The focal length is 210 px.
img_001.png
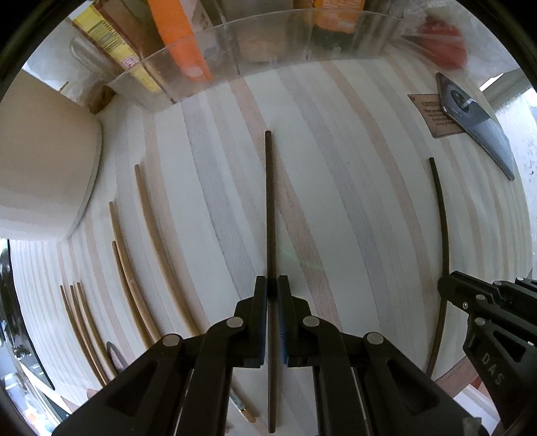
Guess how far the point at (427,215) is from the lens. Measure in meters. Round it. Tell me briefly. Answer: Roughly 0.14 meters.
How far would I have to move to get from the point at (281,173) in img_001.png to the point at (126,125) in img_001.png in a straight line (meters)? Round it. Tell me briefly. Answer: I get 0.17 meters.
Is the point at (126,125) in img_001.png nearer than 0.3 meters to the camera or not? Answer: Yes
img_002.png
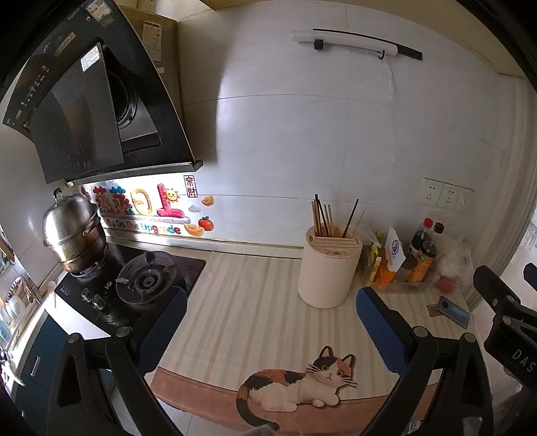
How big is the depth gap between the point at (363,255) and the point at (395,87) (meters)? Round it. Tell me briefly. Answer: About 0.22 meters further away.
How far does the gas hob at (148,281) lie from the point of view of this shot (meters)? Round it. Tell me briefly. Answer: Roughly 0.53 meters from the viewpoint.
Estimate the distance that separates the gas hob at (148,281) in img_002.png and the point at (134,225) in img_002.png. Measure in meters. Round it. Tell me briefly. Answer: Looks like 0.31 meters.
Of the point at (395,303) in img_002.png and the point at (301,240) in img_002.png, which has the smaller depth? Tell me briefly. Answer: Closer: the point at (395,303) in img_002.png
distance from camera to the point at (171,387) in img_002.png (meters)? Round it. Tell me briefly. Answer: Roughly 0.31 meters from the viewpoint.
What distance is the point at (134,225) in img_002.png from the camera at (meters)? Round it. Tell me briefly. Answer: 0.71 meters or so.
